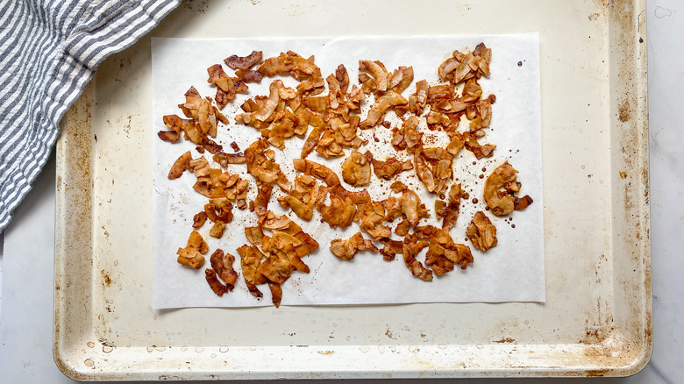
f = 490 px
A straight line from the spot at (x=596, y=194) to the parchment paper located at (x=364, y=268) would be 19.2 cm long.
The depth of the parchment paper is 38.4 cm.
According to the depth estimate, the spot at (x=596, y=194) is 38.4 cm from the camera.
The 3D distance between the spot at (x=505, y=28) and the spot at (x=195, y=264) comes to 30.7 cm.
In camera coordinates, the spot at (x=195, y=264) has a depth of 38.0 cm.
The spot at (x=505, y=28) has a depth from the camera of 38.9 cm.
